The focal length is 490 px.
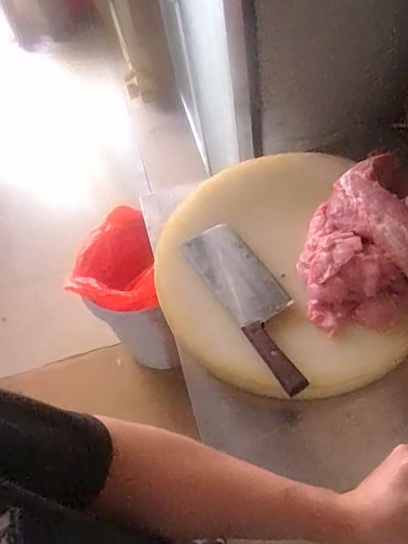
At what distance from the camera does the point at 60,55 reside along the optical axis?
2350 millimetres

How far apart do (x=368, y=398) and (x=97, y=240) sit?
3.021 ft

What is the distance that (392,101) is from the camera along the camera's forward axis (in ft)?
2.90

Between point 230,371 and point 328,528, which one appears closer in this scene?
point 328,528

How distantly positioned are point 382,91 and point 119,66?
1.53 metres

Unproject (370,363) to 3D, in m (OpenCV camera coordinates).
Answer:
(0.213, 0.116, 0.605)

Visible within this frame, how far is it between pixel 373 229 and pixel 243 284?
0.636 ft

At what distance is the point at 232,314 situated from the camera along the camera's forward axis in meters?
0.67

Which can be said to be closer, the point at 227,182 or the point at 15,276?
the point at 227,182

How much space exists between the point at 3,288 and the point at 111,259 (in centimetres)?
68.2

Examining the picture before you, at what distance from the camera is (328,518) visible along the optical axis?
37.0 cm

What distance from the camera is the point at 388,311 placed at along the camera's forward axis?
626mm

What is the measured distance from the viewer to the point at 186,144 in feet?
7.11

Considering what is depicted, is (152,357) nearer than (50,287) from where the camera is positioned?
Yes

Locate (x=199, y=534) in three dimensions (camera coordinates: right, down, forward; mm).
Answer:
(-4, 210, 380)

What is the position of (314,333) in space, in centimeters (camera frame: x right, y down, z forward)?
(14.9, 8.3, 64.8)

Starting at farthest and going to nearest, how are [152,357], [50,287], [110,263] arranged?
[50,287] → [152,357] → [110,263]

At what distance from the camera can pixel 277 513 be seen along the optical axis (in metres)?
0.38

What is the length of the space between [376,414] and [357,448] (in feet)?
0.17

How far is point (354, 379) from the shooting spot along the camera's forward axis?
61.2cm

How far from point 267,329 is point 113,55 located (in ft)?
6.11

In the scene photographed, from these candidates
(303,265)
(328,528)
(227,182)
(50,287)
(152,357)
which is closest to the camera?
(328,528)

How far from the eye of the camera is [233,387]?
66.0 centimetres
